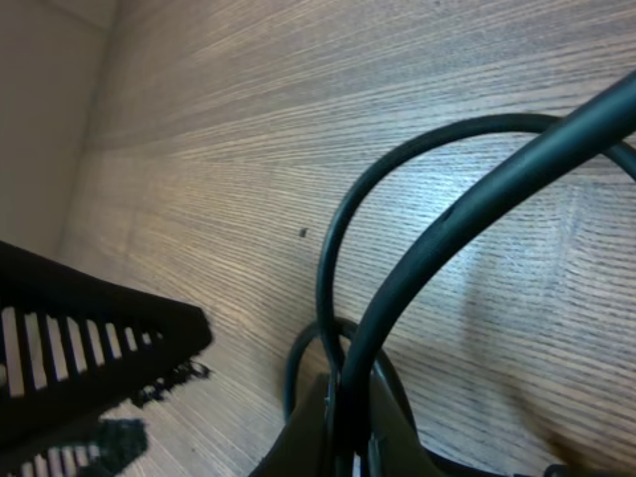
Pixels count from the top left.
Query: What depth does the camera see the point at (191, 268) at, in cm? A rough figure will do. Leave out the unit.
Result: 30
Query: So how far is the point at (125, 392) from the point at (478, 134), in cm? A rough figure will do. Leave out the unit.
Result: 14
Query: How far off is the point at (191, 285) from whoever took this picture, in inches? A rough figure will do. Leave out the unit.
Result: 12
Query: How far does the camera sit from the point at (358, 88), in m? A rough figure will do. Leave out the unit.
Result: 0.21
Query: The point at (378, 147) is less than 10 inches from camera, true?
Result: Yes.
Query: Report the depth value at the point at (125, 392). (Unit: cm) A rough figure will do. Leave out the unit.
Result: 12
